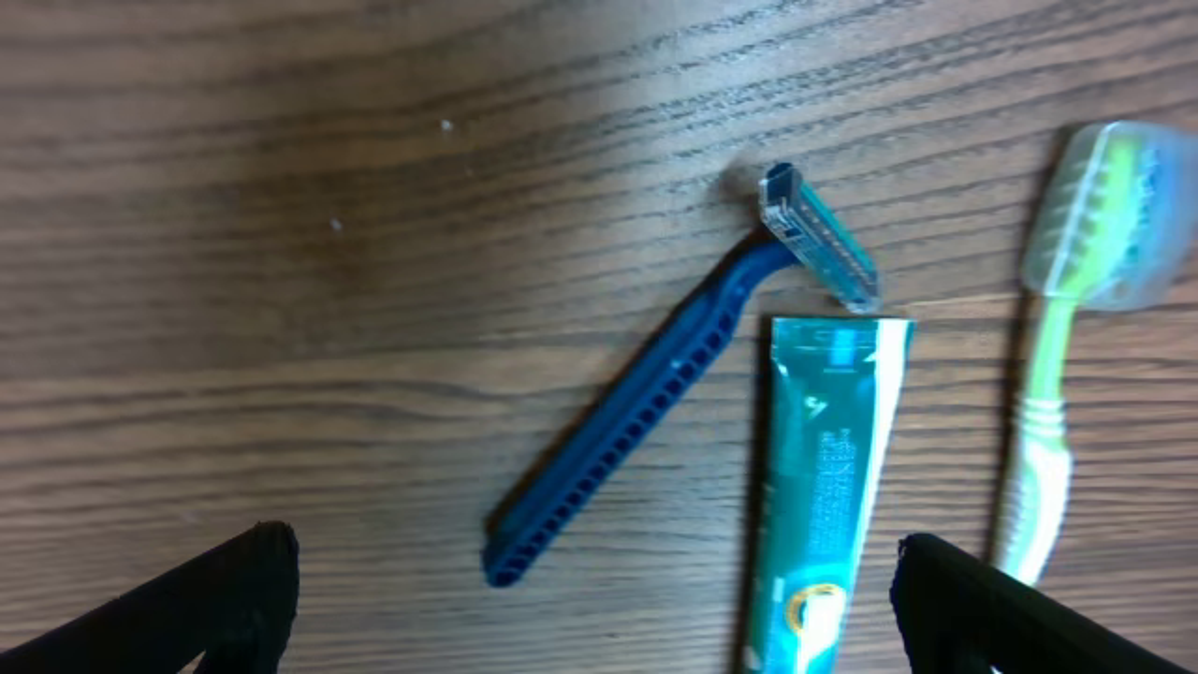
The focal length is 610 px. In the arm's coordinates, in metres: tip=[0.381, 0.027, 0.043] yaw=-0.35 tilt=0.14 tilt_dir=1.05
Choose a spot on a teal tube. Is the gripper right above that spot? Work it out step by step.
Teal tube: at (837, 356)
Spot straight below the gripper: (594, 420)
Gap right in the image ≈ 0.054 m
Gap up in the image ≈ 0.016 m
Image right, in the arm's axes = (cos(yaw), sin(yaw)) = (cos(-0.35), sin(-0.35)) = (0.939, -0.343)
Image up, in the arm's axes = (-sin(yaw), cos(yaw)) = (0.343, 0.939)
Move = gap right × image right + gap up × image up = 0.054 × (0.939, -0.343) + 0.016 × (0.343, 0.939) = (0.056, -0.003) m
Target = tip + move = (0.381, 0.027) + (0.056, -0.003) = (0.437, 0.024) m
Length of the move = √(0.056² + (-0.003)²) = 0.056 m
Lined up (within 0.02 m)? 0.056 ≥ 0.02, so no
